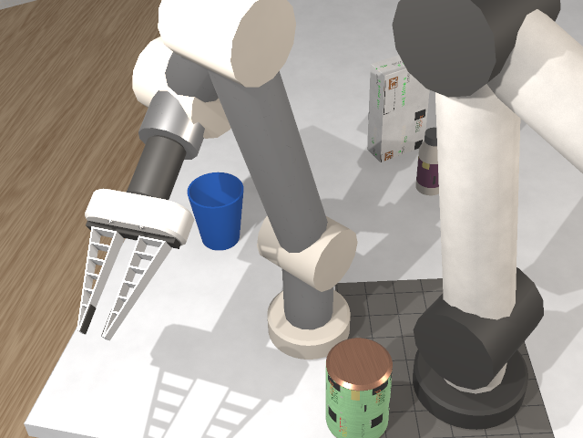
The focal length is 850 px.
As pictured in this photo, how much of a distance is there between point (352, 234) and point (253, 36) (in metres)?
0.357

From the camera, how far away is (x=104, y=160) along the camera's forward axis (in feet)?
9.204

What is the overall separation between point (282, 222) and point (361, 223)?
36.3 cm

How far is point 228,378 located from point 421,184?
0.451 m

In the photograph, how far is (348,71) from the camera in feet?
5.240

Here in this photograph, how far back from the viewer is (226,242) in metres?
1.232

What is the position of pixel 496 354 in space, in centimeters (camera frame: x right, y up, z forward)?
(22.0, -14.5, 91.1)

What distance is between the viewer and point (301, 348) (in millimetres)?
1069

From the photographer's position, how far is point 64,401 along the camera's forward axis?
1049 mm

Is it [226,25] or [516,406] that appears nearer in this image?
[226,25]

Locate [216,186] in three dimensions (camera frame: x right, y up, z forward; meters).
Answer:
(-0.110, 0.047, 1.243)

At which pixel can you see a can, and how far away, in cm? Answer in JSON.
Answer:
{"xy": [358, 389], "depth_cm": 91.9}

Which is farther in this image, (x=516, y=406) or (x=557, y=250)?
(x=557, y=250)

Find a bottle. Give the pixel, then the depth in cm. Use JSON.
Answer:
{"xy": [428, 164], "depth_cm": 128.5}

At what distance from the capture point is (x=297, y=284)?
3.373ft

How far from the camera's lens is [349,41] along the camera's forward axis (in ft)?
5.511

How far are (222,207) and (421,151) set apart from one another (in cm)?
32.2

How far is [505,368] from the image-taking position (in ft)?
3.296

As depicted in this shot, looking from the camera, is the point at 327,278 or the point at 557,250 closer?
the point at 327,278
